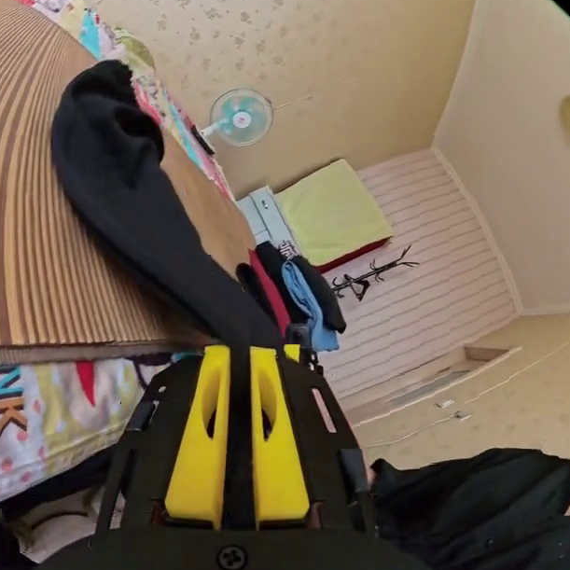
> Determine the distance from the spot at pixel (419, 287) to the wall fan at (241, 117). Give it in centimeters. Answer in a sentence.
A straight line from the spot at pixel (419, 287) to the wall fan at (241, 117) would be 258.3 cm long.
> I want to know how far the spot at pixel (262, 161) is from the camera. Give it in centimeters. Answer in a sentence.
Seen from the camera, the spot at pixel (262, 161) lies at a depth of 263.6 cm.
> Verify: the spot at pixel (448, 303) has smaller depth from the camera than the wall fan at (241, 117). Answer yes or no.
no
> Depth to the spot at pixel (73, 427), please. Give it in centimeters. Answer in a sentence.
From the lens, the spot at pixel (73, 427) is about 16.6 cm away.
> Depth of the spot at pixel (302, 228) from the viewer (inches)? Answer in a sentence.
Seen from the camera, the spot at pixel (302, 228) lies at a depth of 118.6 in.
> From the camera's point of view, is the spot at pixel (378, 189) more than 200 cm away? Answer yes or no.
yes
